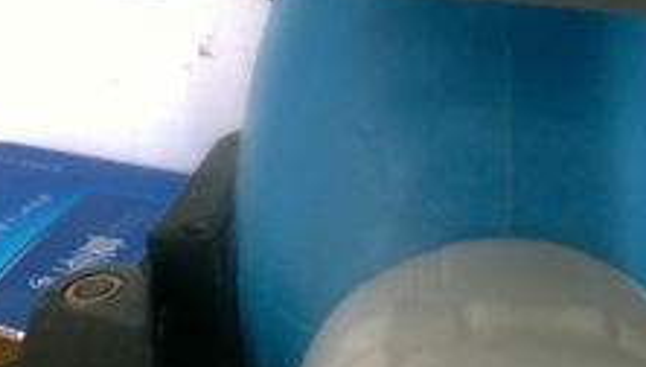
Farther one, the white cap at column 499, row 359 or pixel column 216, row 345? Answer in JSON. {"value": "pixel column 216, row 345"}
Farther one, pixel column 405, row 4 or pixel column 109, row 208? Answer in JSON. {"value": "pixel column 109, row 208"}
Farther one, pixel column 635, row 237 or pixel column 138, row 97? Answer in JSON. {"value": "pixel column 138, row 97"}
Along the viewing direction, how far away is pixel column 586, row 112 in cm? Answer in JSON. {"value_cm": 6.6}
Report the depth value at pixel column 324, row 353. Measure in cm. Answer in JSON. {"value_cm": 6.1}
